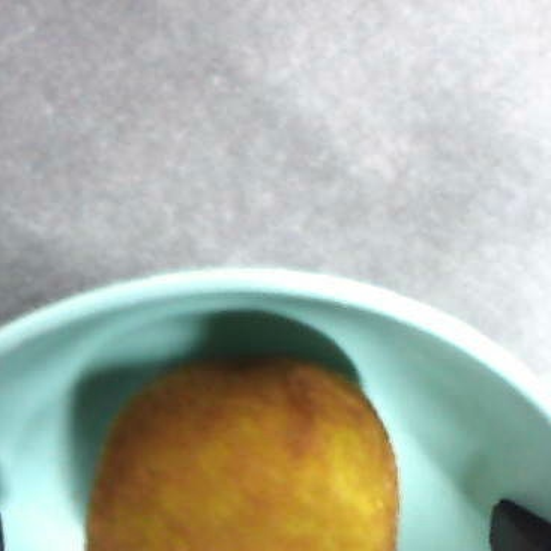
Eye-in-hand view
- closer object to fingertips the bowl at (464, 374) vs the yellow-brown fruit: the yellow-brown fruit
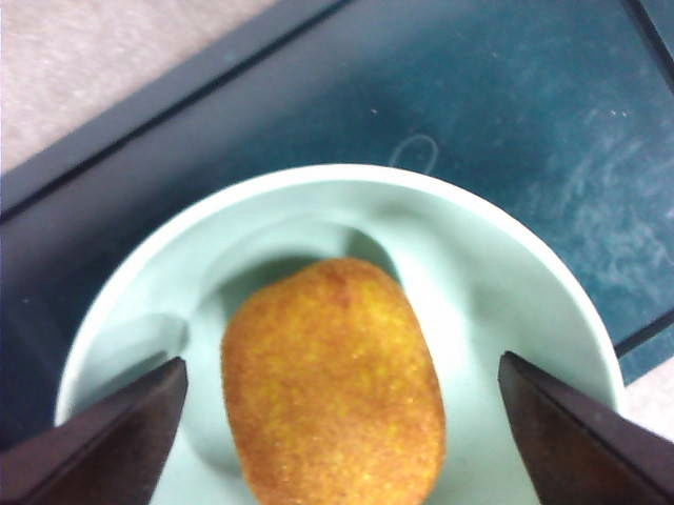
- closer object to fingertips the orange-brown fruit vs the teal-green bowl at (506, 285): the orange-brown fruit
